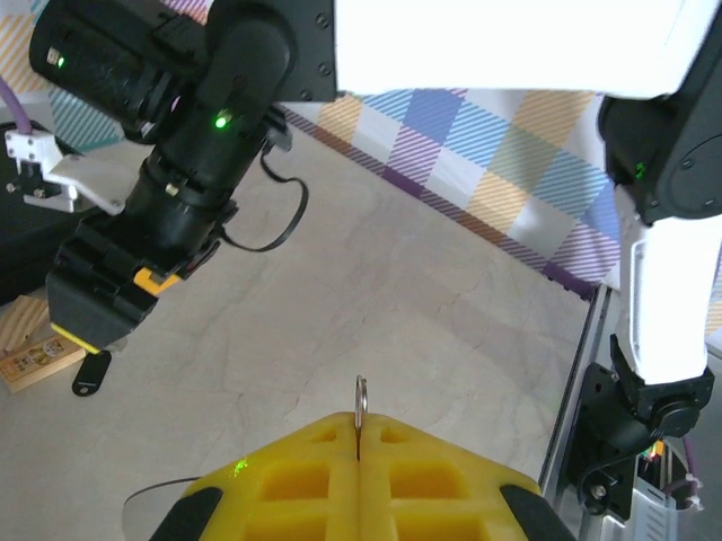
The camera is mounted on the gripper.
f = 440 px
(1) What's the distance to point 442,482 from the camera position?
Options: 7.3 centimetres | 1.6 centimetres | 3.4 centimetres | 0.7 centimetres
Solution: 7.3 centimetres
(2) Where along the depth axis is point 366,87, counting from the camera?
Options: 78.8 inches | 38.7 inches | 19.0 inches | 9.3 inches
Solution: 9.3 inches
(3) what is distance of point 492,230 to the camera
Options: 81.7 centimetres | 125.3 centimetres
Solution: 81.7 centimetres
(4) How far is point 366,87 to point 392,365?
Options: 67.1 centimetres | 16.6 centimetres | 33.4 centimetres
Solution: 33.4 centimetres
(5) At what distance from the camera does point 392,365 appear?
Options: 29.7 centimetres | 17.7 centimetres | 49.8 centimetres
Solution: 49.8 centimetres
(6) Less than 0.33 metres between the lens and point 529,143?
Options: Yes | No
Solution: No
